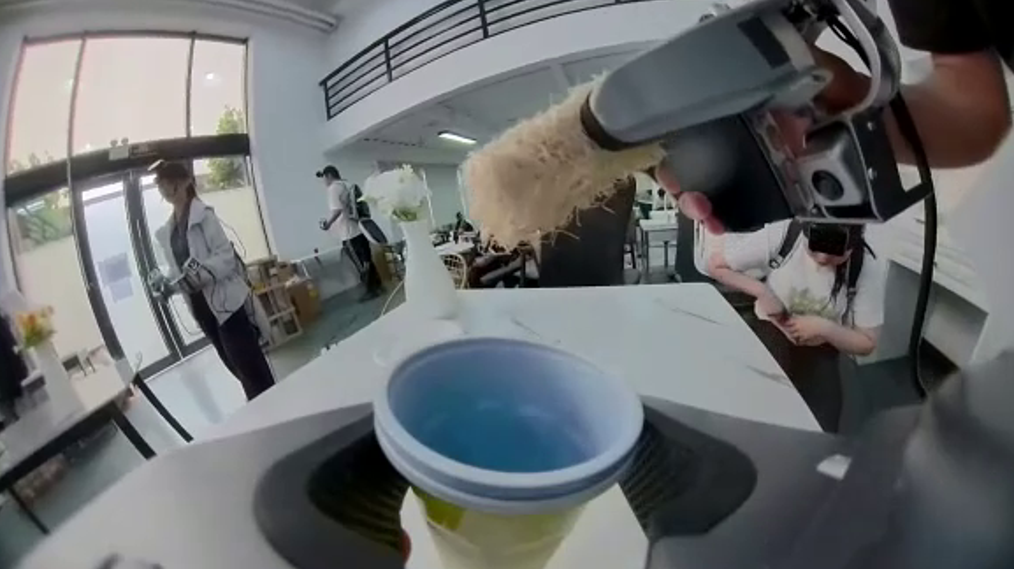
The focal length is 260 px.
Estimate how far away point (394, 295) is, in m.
3.193
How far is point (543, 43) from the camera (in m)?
2.275
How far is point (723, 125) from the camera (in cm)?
8.2
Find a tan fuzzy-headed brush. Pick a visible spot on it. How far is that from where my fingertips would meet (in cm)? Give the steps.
Where the fingertips would meet: pixel (527, 392), depth ~ 11.0 cm
Tan fuzzy-headed brush: pixel (543, 171), depth ~ 8.6 cm
Ahead = object depth - fingertip depth = 8.6 - 11.0 = -2.4 cm
Right of the fingertips ~ 0.4 cm
Down from the fingertips ~ -8.7 cm
Straight-line distance = sqrt(ahead**2 + right**2 + down**2) = sqrt((-2.4)**2 + 0.4**2 + (-8.7)**2) = 9.0 cm
